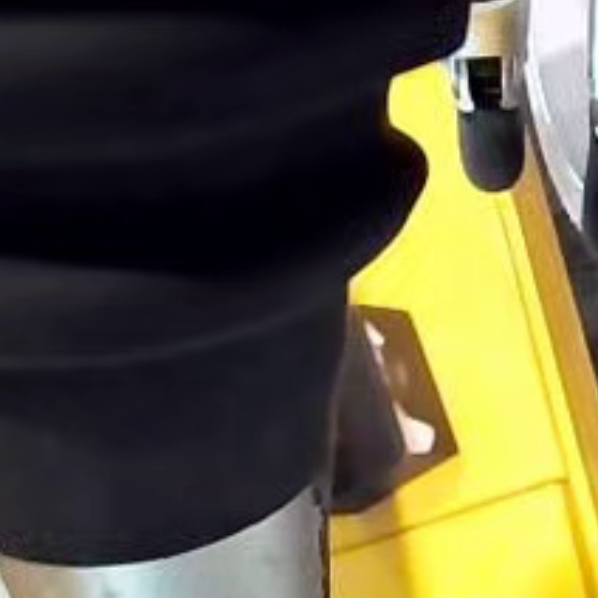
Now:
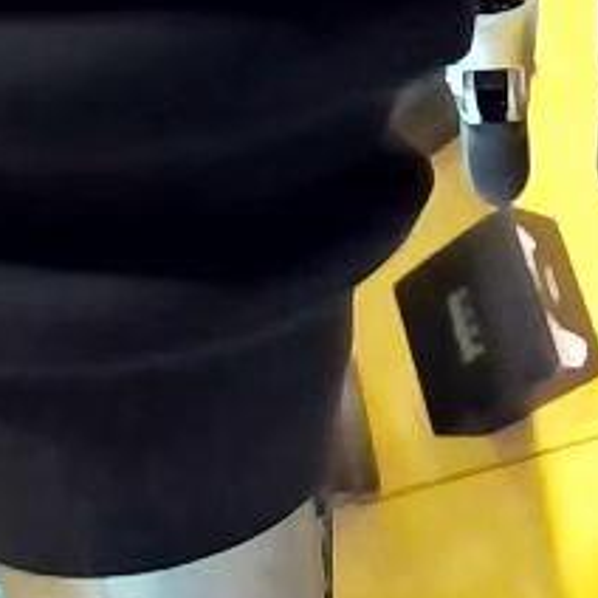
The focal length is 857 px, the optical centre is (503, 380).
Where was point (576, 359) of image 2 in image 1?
[424, 445]
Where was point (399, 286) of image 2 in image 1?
hidden
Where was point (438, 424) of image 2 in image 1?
hidden
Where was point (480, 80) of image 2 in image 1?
on the gripper
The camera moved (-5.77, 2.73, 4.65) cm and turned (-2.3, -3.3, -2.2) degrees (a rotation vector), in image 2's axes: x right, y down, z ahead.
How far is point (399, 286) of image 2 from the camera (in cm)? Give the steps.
Match in image 1: hidden, so can't triangulate
Depth by eye ≈ 53.5 cm
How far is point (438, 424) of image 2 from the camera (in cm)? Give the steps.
Match in image 1: hidden, so can't triangulate
Depth by eye ≈ 51.3 cm
